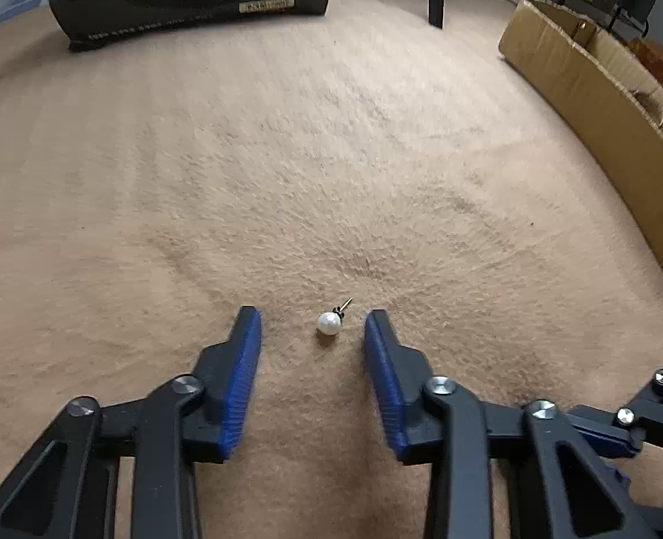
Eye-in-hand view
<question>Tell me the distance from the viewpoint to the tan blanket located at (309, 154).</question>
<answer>Maybe 0.166 m.</answer>
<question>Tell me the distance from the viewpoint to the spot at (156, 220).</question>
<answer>Maybe 0.138 m.</answer>
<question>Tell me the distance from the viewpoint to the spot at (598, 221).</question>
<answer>Maybe 0.179 m.</answer>
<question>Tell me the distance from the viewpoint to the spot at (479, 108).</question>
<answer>Maybe 0.208 m.</answer>
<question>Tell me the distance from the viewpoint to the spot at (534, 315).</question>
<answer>Maybe 0.144 m.</answer>
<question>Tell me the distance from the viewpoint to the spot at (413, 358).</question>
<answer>Maybe 0.097 m.</answer>
